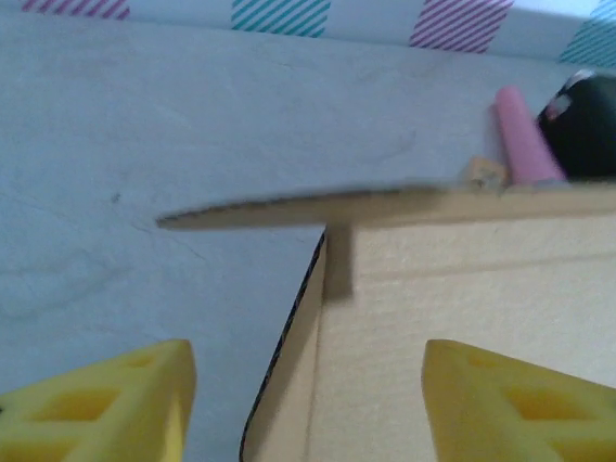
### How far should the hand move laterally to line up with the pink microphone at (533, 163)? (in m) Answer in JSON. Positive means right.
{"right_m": 0.17}

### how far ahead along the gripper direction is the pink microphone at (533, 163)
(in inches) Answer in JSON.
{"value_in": 9}

